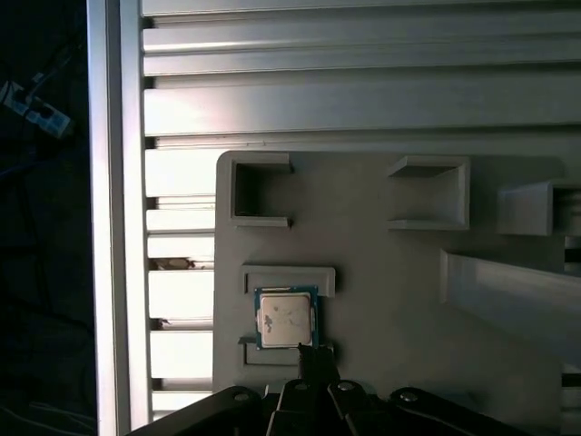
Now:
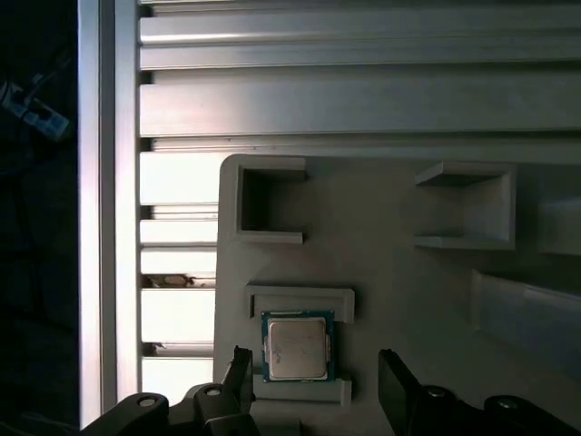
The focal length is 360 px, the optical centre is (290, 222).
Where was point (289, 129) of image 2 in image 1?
[277, 127]
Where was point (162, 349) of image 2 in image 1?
[168, 324]
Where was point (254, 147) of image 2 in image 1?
[247, 144]
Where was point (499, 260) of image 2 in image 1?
[463, 241]
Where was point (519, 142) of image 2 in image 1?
[482, 136]
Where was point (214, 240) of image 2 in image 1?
[212, 226]
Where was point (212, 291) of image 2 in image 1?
[211, 272]
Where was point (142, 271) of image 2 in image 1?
[149, 255]
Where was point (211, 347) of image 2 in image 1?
[210, 322]
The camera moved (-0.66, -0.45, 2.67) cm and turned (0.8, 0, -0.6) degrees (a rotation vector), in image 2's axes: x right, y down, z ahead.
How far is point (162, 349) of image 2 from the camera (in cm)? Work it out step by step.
Match in image 1: (168, 324)
Lens distortion: small
With the camera's turn undone = (168, 324) rotated by (-0.8, 0, 0.6) degrees = (166, 328)
Parallax in y = 328 - 349 = -21 px
Pixels from centre = 328 - 222 = 106 px
Depth = (focal length · move down - pixels from centre · move ahead) / parallax = (360 · (-0.45) - 106 · 2.67) / (-21) = (-162 - 283.02) / (-21) = -445.02 / (-21) = 21.2 cm
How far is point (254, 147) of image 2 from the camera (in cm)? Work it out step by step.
Match in image 1: (247, 144)
Lens distortion: small
With the camera's turn undone = (247, 144) rotated by (-0.8, 0, 0.6) degrees = (248, 149)
Parallax in x = 248 - 254 = -6 px, too small to triangulate
Depth by eye ≈ 20.7 cm
